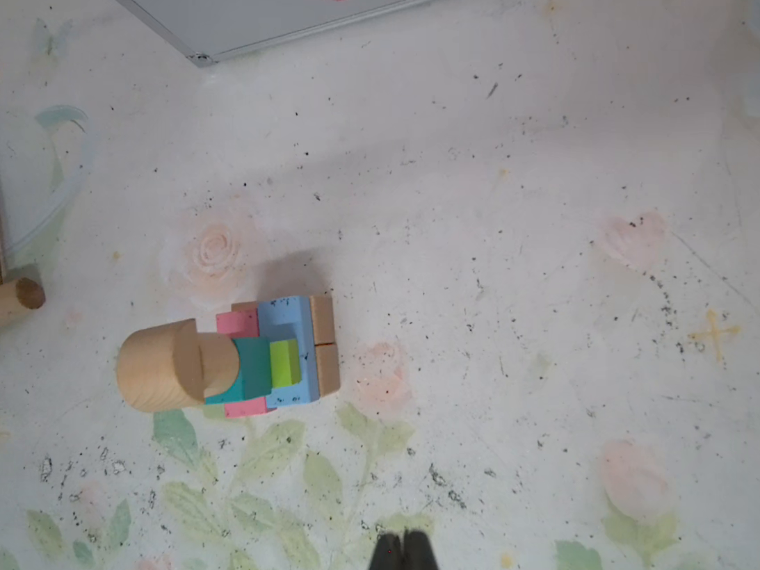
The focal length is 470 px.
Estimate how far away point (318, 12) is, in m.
0.310
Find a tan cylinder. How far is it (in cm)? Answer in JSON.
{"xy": [175, 364], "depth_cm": 19.4}
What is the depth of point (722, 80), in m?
0.269
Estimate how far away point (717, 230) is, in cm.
26.6
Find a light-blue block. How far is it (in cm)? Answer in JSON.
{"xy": [282, 315], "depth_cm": 27.9}
